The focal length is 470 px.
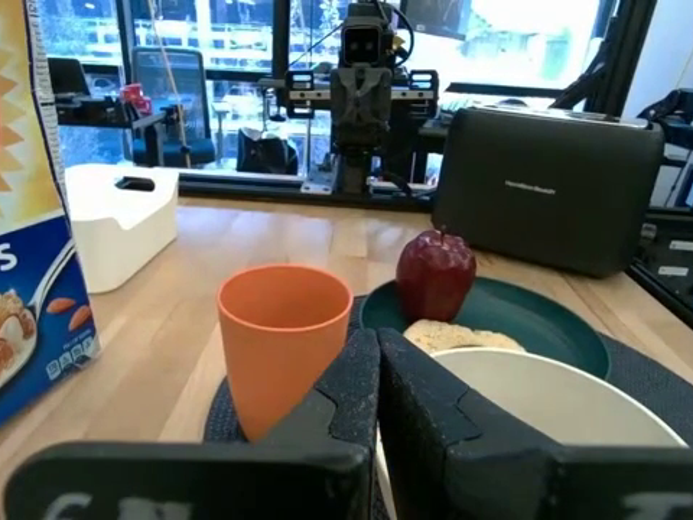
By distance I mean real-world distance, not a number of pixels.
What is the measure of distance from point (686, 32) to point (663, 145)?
2975 mm

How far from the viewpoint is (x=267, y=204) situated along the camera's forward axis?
75.3 centimetres

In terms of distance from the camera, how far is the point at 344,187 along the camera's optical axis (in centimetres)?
76.8

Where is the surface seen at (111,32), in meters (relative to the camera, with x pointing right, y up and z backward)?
(-1.674, 1.622, -3.258)

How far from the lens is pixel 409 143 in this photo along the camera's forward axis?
1201 mm

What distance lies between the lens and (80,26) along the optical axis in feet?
10.61

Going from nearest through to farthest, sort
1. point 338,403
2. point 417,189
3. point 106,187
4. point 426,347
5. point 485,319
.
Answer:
point 338,403 → point 426,347 → point 485,319 → point 106,187 → point 417,189

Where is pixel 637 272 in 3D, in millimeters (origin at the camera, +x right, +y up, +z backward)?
(370, -16, -605)

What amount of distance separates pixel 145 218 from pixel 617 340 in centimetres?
49.5

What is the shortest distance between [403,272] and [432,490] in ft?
1.14

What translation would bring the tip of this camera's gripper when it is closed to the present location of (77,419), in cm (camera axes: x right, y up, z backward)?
(-19.0, -8.9, -20.0)

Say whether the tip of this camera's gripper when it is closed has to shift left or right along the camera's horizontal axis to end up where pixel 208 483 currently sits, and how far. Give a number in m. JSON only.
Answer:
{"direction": "left", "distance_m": 0.017}

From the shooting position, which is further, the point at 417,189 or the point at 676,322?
the point at 417,189

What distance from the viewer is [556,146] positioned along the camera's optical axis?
54.1cm

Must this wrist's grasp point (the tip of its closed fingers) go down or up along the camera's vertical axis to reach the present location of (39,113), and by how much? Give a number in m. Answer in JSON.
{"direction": "up", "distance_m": 0.119}

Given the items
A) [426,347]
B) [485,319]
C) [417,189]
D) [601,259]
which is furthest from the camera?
[417,189]

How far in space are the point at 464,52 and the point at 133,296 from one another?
3440 mm

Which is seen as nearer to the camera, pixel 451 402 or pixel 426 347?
pixel 451 402

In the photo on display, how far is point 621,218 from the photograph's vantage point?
20.96 inches

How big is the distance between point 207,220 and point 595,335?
507 mm

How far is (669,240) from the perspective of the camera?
77.2 cm

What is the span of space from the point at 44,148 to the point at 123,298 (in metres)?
0.19

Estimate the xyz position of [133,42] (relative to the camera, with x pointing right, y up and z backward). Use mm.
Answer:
(-1523, 1553, -3274)

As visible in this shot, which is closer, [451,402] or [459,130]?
[451,402]

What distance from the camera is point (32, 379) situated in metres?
0.31

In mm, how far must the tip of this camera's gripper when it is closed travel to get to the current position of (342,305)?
167

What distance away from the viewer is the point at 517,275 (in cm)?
56.7
